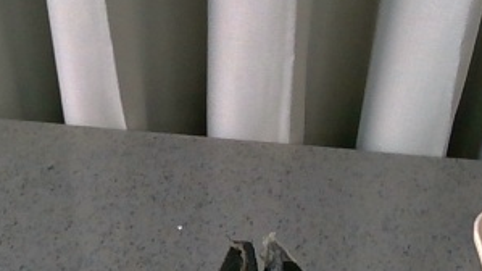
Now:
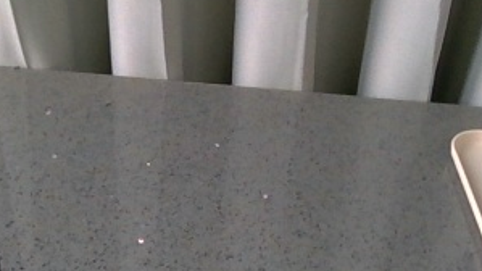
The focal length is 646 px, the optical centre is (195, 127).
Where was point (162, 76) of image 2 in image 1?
[120, 126]
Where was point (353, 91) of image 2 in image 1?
[352, 142]
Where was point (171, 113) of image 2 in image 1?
[127, 179]
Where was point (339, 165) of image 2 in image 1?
[332, 256]
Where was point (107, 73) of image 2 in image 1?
[56, 121]
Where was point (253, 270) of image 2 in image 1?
out of view
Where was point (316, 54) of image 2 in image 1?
[307, 99]
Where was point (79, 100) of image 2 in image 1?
[17, 161]
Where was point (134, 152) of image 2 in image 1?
[74, 239]
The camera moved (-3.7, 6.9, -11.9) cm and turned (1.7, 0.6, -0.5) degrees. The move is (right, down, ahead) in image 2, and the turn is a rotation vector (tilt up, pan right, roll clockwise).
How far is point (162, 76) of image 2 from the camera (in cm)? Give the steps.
In image 1: (120, 126)
Lens distortion: small
Without the rotation = (120, 126) rotated by (-1.7, -0.6, 0.5) degrees = (113, 144)
Shift in y = 144 − 76 = 68 px
Pixels from centre = 144 − 127 = 17 px
Depth = (focal length × move down − pixels from centre × move ahead) / shift = (646 × 6.9 − 17 × (-11.9)) / 68 = (4457.4 − (-202.3)) / 68 = 4659.7 / 68 = 68.5 cm
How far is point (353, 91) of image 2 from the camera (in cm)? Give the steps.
In image 1: (352, 142)
Lens distortion: small
Without the rotation = (352, 142) rotated by (-1.7, -0.6, 0.5) degrees = (345, 162)
Shift in y = 162 − 91 = 71 px
Pixels from centre = 162 − 127 = 35 px
Depth = (focal length × move down − pixels from centre × move ahead) / shift = (646 × 6.9 − 35 × (-11.9)) / 71 = (4457.4 − (-416.5)) / 71 = 4873.9 / 71 = 68.6 cm
